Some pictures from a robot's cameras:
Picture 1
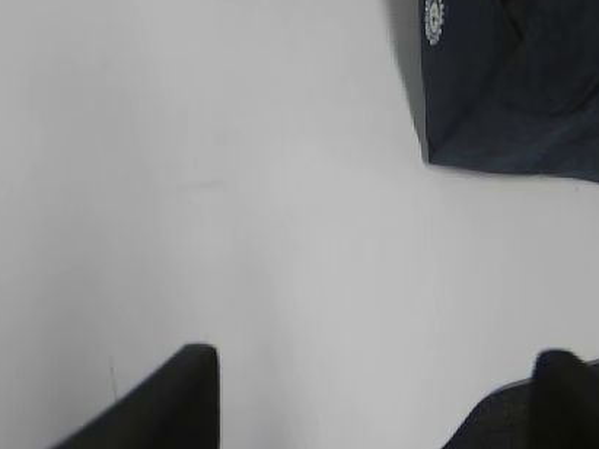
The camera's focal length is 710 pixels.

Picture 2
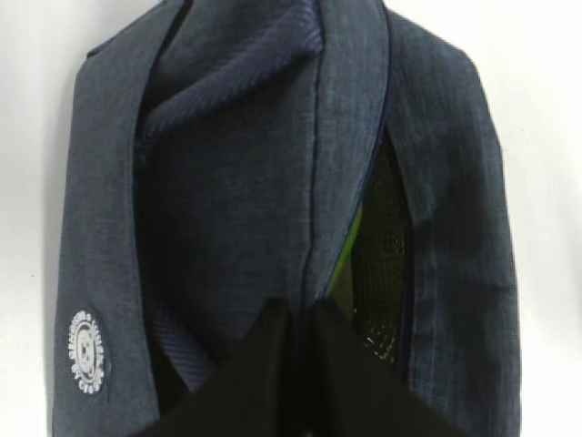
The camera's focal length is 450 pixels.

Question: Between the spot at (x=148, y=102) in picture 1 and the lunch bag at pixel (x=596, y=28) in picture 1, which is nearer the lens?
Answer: The lunch bag at pixel (x=596, y=28) in picture 1

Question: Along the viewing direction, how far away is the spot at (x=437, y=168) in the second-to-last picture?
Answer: 44.6 cm

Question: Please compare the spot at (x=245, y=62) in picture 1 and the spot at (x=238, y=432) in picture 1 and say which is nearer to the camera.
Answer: The spot at (x=238, y=432) in picture 1

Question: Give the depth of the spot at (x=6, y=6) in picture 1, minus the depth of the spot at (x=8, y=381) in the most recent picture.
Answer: 25.0 cm

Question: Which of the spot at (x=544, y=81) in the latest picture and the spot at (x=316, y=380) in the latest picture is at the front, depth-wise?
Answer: The spot at (x=316, y=380) in the latest picture

